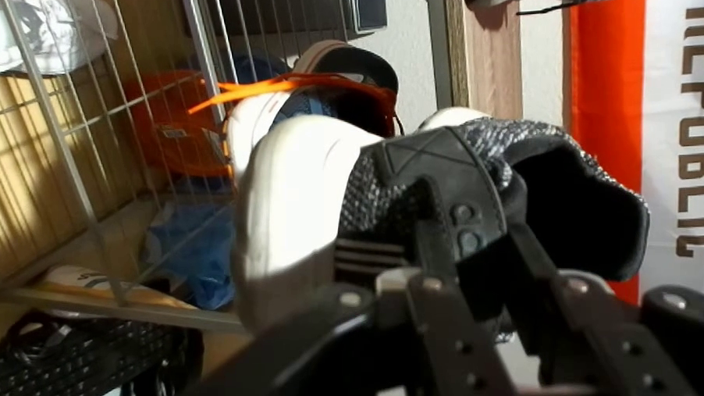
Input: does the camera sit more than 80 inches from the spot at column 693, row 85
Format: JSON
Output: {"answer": false}
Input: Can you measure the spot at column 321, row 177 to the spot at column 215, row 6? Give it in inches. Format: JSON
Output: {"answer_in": 38.0}
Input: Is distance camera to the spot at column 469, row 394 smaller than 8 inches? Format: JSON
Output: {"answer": true}
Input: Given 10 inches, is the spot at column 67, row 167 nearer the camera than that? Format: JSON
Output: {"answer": false}
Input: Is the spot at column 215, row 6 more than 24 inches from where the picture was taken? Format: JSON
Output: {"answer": true}
